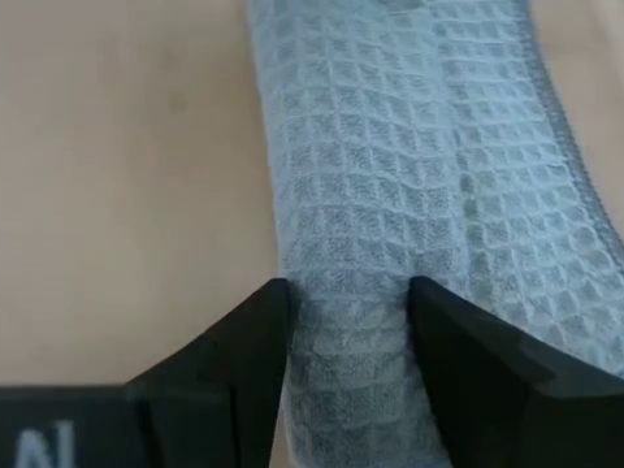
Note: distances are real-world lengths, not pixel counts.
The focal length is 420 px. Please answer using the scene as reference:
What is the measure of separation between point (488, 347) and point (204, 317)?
6.7 cm

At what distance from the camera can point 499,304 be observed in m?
0.111

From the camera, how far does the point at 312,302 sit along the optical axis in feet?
0.326

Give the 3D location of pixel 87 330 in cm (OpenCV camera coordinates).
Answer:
(-5.5, 2.4, 10.3)

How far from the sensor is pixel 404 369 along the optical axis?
0.099 meters

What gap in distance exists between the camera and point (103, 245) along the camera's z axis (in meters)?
0.108

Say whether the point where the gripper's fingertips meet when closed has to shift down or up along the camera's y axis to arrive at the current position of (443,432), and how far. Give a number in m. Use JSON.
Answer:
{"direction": "down", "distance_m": 0.023}

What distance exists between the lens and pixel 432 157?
0.378 feet

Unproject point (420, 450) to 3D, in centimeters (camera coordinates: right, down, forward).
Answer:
(2.5, 4.9, 9.5)

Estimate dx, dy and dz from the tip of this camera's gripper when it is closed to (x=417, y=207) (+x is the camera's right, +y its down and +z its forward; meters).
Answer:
(0.017, -0.025, 0.001)

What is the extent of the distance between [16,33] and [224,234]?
0.274 feet

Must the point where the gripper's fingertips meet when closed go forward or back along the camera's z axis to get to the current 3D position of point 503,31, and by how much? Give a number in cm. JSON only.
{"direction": "forward", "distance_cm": 2.2}

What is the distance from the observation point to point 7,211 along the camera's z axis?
10.8 cm

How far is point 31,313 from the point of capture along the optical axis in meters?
0.103

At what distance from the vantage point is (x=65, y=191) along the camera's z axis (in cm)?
11.0

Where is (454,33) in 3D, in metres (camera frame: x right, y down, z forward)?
(0.044, -0.061, 0.129)

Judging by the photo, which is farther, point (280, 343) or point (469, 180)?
point (469, 180)

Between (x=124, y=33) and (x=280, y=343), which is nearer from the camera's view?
(x=280, y=343)

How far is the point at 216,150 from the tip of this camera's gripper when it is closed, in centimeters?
5.5

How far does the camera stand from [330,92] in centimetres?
11.1

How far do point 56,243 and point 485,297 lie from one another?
11.2cm

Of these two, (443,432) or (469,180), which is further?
(469,180)

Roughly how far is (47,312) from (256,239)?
0.054 m

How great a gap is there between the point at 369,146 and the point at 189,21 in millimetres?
66

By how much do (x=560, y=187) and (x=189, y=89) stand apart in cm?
11.0
